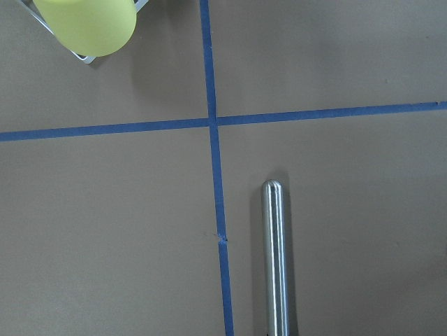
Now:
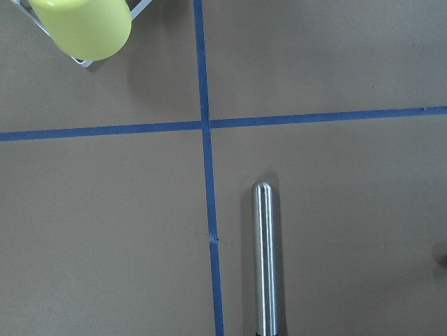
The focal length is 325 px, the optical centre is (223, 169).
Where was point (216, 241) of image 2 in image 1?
[225, 241]
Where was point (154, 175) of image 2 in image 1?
[161, 174]
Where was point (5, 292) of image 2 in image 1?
[9, 297]
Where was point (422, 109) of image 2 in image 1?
[435, 104]
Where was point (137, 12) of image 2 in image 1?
[142, 3]
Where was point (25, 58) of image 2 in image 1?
[25, 54]
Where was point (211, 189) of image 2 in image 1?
[220, 188]
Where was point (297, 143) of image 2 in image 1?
[308, 140]
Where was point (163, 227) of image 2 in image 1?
[170, 228]
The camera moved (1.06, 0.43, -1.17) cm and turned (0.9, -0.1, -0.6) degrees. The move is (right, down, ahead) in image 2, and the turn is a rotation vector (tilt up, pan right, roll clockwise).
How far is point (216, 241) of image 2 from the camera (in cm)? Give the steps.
Same point in image 1: (225, 241)
Lens distortion: small
Corrected for the turn = (225, 241) rotated by (-0.9, 0.1, 0.6) degrees = (225, 246)
Shift in x = 225 - 216 = 9 px, too small to triangulate
Depth by eye ≈ 38.6 cm
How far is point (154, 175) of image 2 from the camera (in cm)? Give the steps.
Same point in image 1: (161, 174)
Lens distortion: small
Corrected for the turn = (161, 174) rotated by (-0.9, 0.1, 0.6) degrees = (161, 178)
Shift in x = 161 - 154 = 7 px, too small to triangulate
Depth by eye ≈ 38.3 cm
